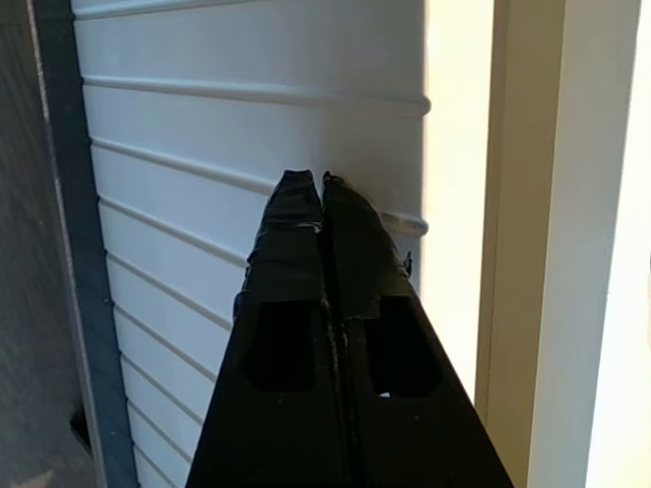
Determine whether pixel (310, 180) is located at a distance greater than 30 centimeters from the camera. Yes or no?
no
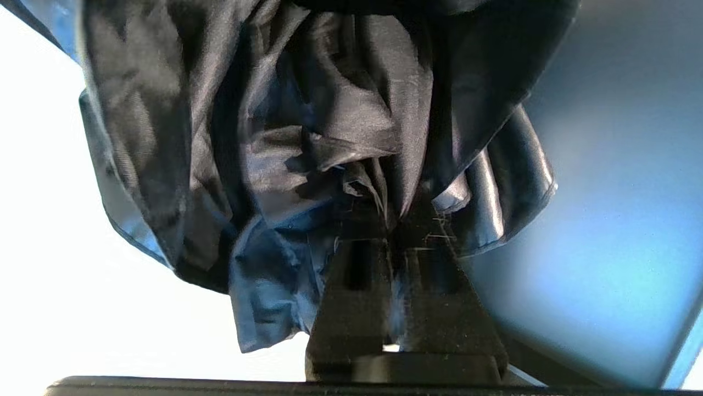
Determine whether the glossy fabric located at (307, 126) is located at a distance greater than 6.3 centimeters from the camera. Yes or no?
yes
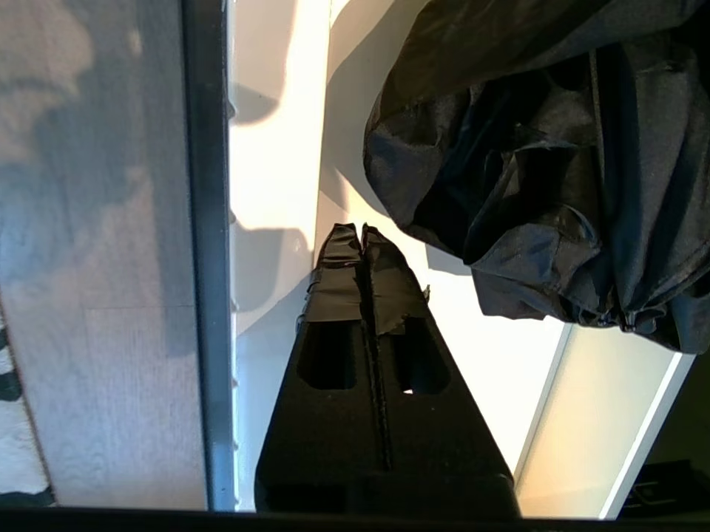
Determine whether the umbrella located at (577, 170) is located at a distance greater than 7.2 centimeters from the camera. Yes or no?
yes
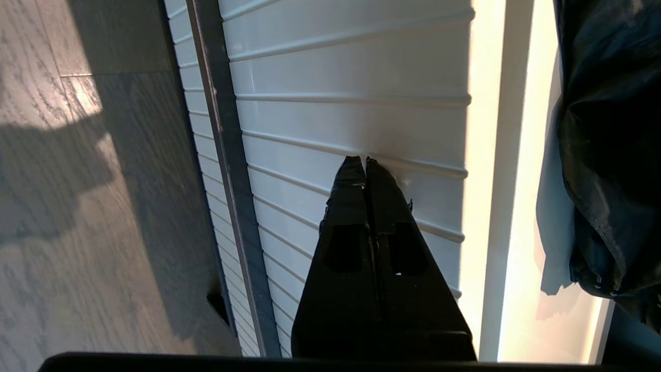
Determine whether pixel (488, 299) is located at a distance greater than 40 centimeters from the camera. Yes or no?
no
